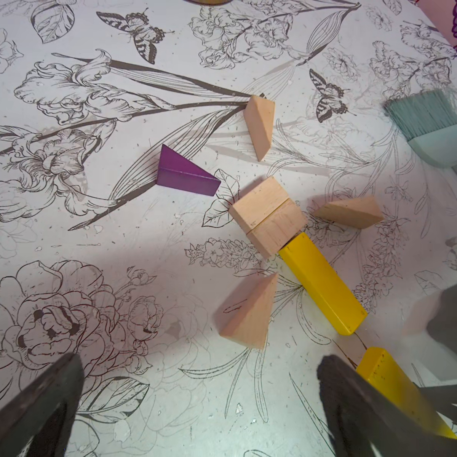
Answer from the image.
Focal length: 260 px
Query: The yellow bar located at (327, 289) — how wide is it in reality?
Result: approximately 32 mm
